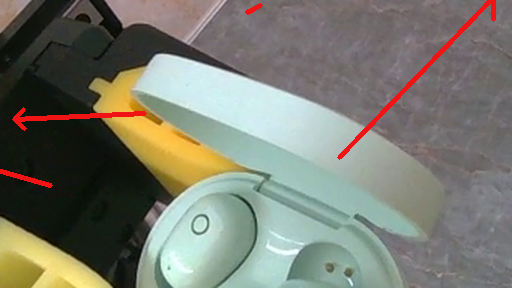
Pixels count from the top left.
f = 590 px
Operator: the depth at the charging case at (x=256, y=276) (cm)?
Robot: 11.0
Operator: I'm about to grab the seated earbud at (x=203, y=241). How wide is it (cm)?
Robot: 1.5
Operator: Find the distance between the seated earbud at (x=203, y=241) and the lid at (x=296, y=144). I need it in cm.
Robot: 3.9
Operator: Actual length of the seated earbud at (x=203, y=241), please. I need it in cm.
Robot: 2.2
